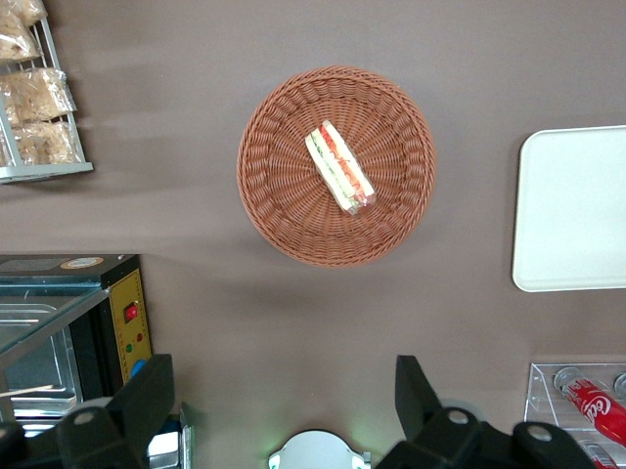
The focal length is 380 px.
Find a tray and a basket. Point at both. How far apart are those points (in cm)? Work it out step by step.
Tray: pixel (570, 229), depth ≈ 61.9 cm
Basket: pixel (290, 204), depth ≈ 61.8 cm
Gap in the image plane ≈ 46.2 cm
Depth gap = 61.9 − 61.8 = 0.1 cm
Distance = √(gap in the image plane² + depth gap²) = √(46.2² + 0.1²) = 46.2 cm
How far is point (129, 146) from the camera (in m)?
0.619
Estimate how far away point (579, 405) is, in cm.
61.9
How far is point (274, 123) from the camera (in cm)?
57.4
